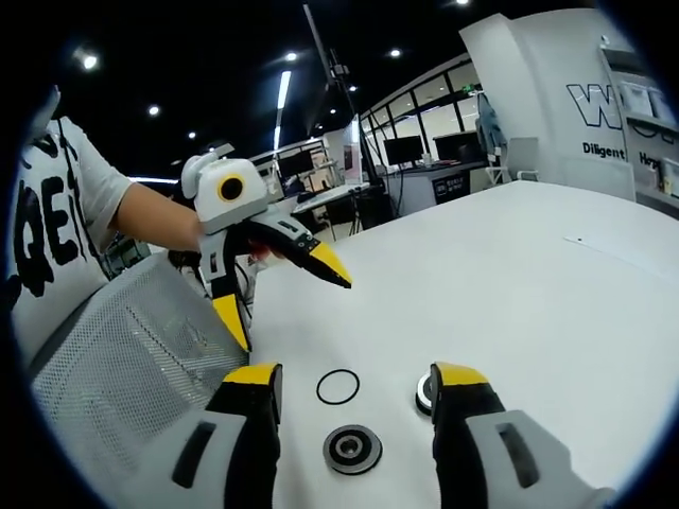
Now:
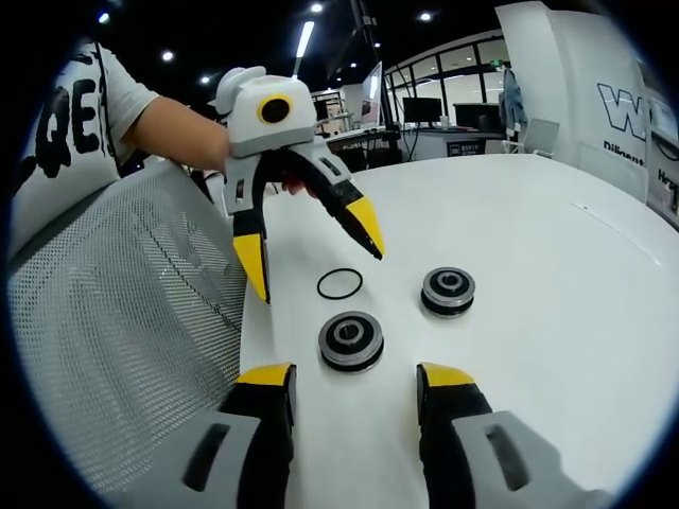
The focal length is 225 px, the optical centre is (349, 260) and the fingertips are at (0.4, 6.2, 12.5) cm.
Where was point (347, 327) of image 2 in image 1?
[347, 442]
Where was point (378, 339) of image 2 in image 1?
[376, 449]
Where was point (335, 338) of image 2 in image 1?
[338, 452]
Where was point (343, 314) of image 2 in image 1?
[342, 428]
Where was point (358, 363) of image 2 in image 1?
[360, 471]
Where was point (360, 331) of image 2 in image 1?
[359, 445]
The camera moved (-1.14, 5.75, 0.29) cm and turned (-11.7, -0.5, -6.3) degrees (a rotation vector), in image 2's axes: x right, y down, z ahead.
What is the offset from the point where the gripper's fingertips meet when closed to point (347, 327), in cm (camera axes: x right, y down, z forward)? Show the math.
Match in image 1: (347, 442)
Lens distortion: too large to triangulate
Depth ≈ 14.2 cm
Right of the camera ≈ -0.1 cm
Down from the camera ≈ 4.4 cm
From the fingertips = (right, down, depth) − fingertips = (-0.1, 4.4, 14.2) − (0.4, 6.2, 12.5) = (-0.5, -1.8, 1.7) cm
Between the fingers? no
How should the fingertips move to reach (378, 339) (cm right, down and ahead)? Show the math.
Match in image 1: (376, 449)
Lens distortion: too large to triangulate
Depth ≈ 13.3 cm
Right of the camera ≈ 1.8 cm
Down from the camera ≈ 5.0 cm
From the fingertips = (right, down, depth) − fingertips = (1.8, 5.0, 13.3) − (0.4, 6.2, 12.5) = (1.4, -1.2, 0.8) cm
Between the fingers? maybe
